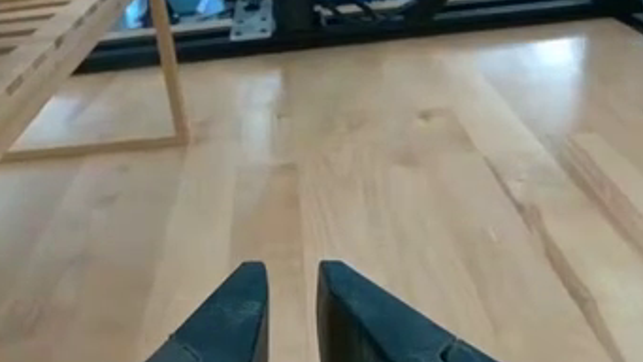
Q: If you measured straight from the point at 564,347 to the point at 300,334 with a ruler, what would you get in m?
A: 0.127
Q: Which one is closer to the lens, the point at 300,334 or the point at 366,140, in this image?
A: point at 300,334
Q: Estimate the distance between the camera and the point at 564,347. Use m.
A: 0.305
